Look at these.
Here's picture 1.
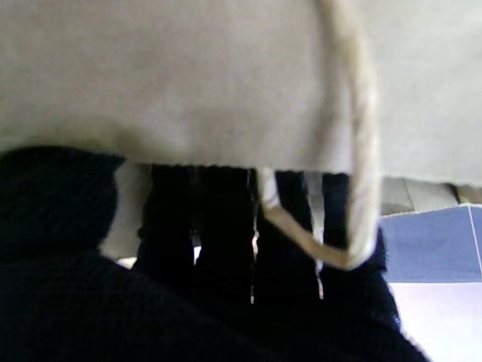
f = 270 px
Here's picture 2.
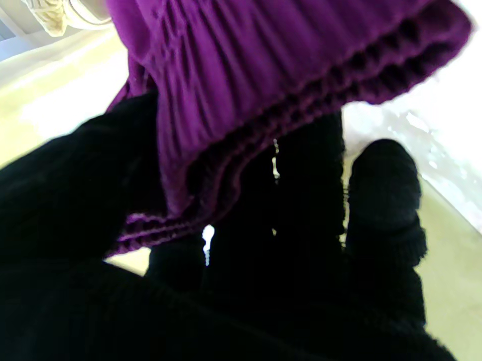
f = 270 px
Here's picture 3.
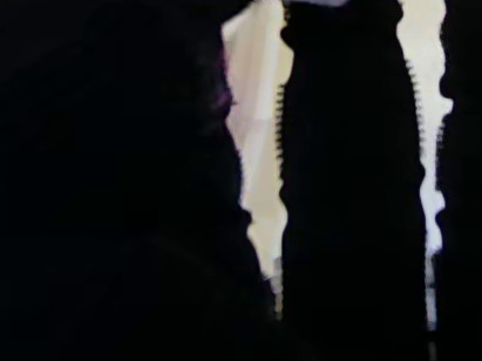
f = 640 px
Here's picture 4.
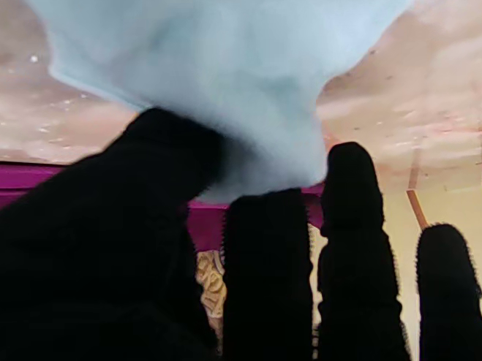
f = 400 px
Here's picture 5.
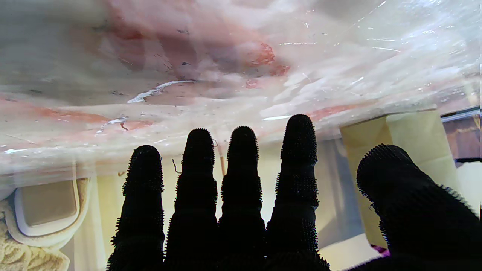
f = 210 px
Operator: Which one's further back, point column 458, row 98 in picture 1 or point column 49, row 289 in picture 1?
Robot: point column 458, row 98 in picture 1
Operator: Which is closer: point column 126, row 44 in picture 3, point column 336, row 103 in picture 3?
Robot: point column 126, row 44 in picture 3
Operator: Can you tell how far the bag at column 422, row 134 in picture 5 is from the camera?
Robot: approximately 16.9 inches
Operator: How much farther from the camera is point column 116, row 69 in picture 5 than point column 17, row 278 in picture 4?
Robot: 1.1 inches
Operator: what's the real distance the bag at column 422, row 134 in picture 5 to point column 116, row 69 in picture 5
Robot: approximately 21.9 inches
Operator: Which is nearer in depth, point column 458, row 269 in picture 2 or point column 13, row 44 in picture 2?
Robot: point column 458, row 269 in picture 2
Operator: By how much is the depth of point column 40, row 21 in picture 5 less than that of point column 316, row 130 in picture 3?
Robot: 2.2 inches
